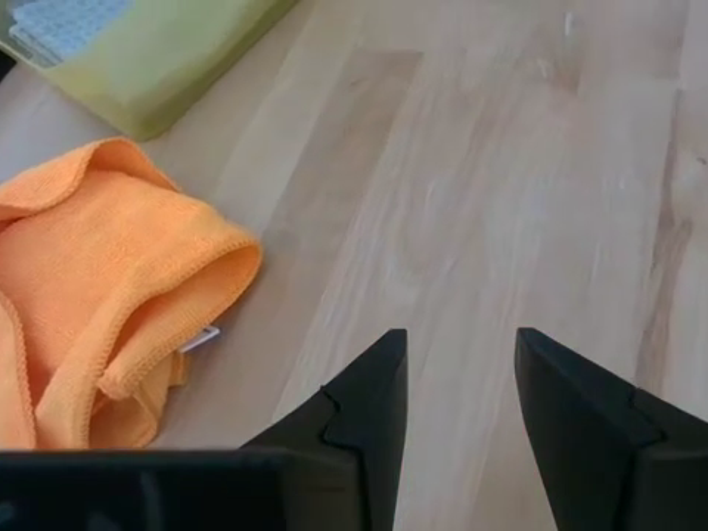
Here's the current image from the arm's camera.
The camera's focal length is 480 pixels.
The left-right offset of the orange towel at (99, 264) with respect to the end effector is 162 millimeters to the left.
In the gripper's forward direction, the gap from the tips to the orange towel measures 113 millimeters.
